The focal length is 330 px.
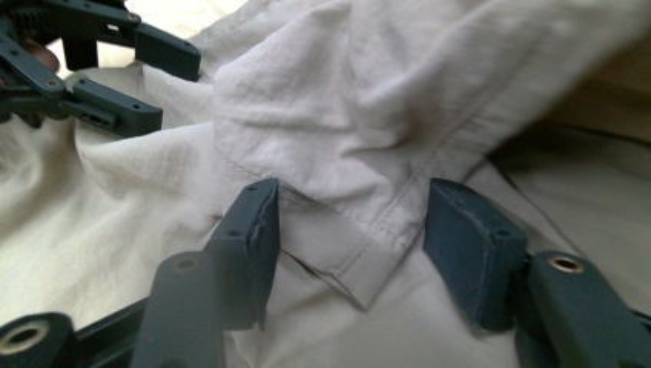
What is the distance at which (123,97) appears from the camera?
16.5 cm

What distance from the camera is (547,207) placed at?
0.11 metres

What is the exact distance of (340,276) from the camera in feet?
0.35

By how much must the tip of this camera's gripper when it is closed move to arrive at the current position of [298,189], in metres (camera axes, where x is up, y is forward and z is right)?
(0.004, 0.014, -0.019)

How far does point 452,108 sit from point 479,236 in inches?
1.73

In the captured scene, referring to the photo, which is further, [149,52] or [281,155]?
[149,52]

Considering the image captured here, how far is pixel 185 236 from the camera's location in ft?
0.48

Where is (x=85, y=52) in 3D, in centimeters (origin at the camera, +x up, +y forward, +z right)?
(8.2, 20.7, -15.0)

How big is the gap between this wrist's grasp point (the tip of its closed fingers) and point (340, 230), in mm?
12

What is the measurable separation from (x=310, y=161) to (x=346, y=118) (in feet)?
0.07

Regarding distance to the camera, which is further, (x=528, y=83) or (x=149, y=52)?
(x=149, y=52)

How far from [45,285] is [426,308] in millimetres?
176

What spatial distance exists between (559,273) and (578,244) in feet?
0.13

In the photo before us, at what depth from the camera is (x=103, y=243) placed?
0.16 meters

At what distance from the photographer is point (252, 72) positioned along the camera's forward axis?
0.15m

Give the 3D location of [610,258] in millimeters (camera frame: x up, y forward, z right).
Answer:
(-20, 90, 78)

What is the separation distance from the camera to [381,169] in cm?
12.5

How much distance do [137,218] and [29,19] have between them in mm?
128

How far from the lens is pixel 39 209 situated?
18.7 centimetres

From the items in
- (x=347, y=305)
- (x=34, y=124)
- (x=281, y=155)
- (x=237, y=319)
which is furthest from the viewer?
(x=34, y=124)

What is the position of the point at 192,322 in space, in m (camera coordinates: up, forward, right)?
(-0.022, 0.053, -0.021)

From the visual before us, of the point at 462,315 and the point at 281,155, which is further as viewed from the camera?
the point at 281,155

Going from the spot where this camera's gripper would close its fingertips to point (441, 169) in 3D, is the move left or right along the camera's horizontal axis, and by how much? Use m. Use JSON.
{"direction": "right", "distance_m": 0.034}

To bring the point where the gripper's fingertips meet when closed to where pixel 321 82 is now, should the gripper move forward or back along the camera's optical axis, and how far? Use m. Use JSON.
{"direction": "forward", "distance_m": 0.030}

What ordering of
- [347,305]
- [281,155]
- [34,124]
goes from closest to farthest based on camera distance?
[347,305] → [281,155] → [34,124]

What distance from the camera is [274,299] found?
0.11 m

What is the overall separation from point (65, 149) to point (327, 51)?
164mm
